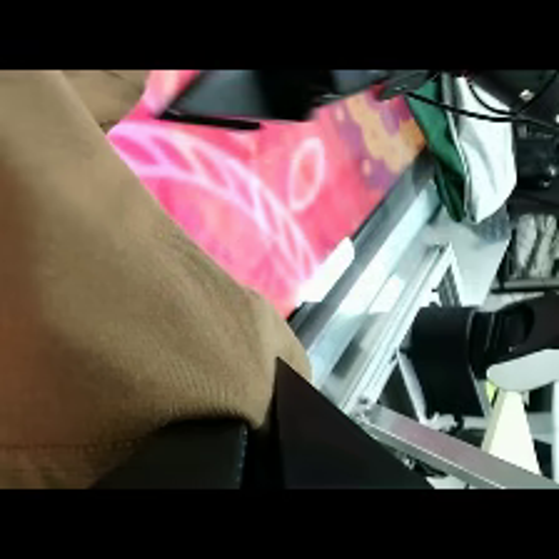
[request] What's the depth of the surface at (358, 303) in this frame (cm)?
[reply] Approximately 67.4 centimeters.
[request] whats closer to the camera the surface at (515, 210) or the surface at (380, 350)
[reply] The surface at (380, 350).
[request] What is the Euclidean distance between the surface at (515, 210) and the surface at (373, 380) (cm)?
[reply] Approximately 118.5 centimeters.
